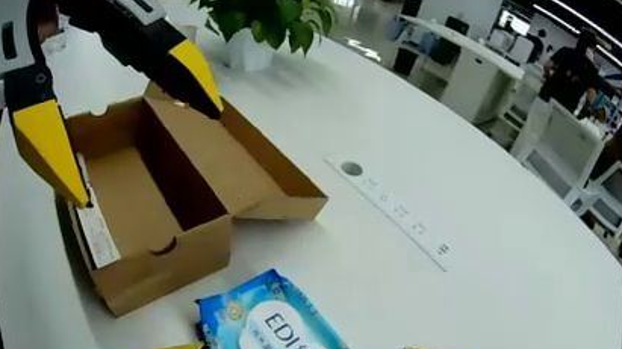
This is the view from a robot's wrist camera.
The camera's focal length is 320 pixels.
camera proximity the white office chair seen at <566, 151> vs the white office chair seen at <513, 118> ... white office chair seen at <566, 151>
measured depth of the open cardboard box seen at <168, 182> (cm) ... 42.7
